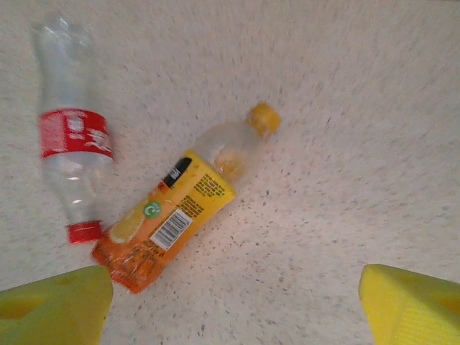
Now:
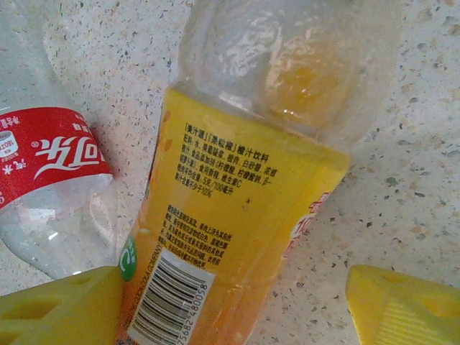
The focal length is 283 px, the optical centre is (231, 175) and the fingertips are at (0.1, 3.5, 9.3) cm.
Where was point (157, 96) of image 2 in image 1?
[154, 133]
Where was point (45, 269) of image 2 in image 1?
[63, 195]
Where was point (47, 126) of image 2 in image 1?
[96, 123]
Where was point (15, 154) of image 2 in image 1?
[80, 131]
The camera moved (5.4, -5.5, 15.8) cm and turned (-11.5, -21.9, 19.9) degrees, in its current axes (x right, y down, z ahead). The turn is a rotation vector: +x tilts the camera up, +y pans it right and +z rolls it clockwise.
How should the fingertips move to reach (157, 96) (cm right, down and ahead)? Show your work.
In image 1: (154, 133)
Lens distortion: small
With the camera's turn undone = (154, 133) rotated by (11.5, 21.9, -19.9) degrees = (242, 86)
Shift in x = 242 - 157 = 85 px
Pixels from centre = 242 - 231 = 11 px
Depth = (focal length * move right - pixels from centre * move ahead) / shift = (283 * 5.4 - 11 * 15.8) / 85 = (1528.2 - 173.8) / 85 = 1354.4 / 85 = 15.9 cm
Right of the camera = (x - centre x) * depth / focal length = (157 - 231) * 15.9 / 283 = -4.2 cm
Down from the camera = (y - centre y) * depth / focal length = (96 - 175) * 15.9 / 283 = -4.4 cm
From the fingertips = (right, down, depth) - fingertips = (-4.2, -4.4, 15.9) - (0.1, 3.5, 9.3) = (-4.3, -7.9, 6.6) cm
Between the fingers? no
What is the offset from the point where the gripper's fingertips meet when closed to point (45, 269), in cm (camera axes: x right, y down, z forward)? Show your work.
In image 1: (63, 195)
Lens distortion: small
With the camera's turn undone = (63, 195) rotated by (11.5, 21.9, -19.9) degrees = (191, 171)
Shift in x = 191 - 45 = 146 px
Pixels from centre = 191 - 231 = -40 px
Depth = (focal length * move right - pixels from centre * move ahead) / shift = (283 * 5.4 - (-40) * 15.8) / 146 = (1528.2 - (-632)) / 146 = 2160.2 / 146 = 14.8 cm
Right of the camera ~ -9.9 cm
Down from the camera ~ 5.0 cm
From the fingertips = (right, down, depth) - fingertips = (-9.9, 5.0, 14.8) - (0.1, 3.5, 9.3) = (-10.0, 1.5, 5.5) cm
Between the fingers? no
